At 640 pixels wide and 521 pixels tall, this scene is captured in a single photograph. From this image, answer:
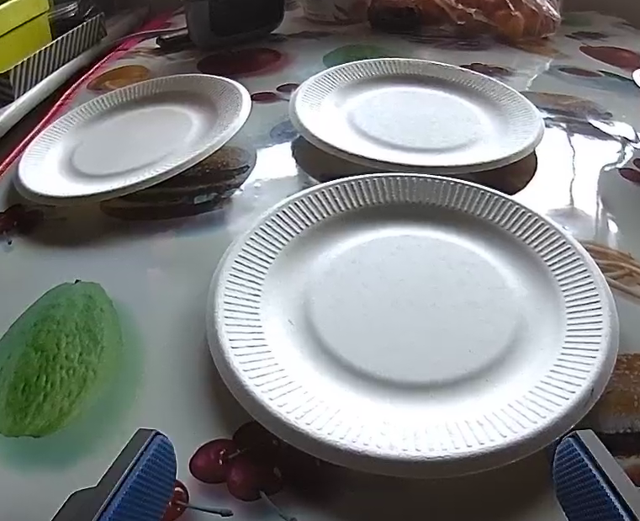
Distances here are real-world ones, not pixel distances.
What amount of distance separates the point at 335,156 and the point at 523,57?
0.307 metres

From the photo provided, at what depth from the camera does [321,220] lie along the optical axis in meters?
0.262

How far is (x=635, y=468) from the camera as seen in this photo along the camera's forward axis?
0.152 m

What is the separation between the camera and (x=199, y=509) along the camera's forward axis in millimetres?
155

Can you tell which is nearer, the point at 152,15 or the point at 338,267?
the point at 338,267

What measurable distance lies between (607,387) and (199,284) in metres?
0.187

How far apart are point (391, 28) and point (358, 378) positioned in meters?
0.481

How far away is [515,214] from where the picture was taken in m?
0.255

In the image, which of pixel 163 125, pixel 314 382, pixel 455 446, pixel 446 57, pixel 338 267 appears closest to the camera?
pixel 455 446

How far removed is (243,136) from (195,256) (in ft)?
0.422

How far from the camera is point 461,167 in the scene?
0.932ft

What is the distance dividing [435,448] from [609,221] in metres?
0.191

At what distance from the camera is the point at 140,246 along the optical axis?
26.6 centimetres

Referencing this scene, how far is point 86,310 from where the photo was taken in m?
0.231

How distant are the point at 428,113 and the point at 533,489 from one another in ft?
0.919

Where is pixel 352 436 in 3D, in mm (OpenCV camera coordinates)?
(10, 57, 162)

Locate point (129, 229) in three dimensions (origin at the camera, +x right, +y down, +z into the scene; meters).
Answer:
(-0.107, -0.018, 0.277)

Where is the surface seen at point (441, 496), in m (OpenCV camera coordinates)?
(0.039, 0.078, 0.155)

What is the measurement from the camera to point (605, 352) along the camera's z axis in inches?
6.97

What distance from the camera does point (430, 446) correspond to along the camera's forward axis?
0.517ft

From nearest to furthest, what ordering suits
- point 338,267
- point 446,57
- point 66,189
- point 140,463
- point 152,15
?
point 140,463 → point 338,267 → point 66,189 → point 446,57 → point 152,15

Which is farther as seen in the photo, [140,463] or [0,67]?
[0,67]

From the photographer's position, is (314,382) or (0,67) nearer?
(314,382)
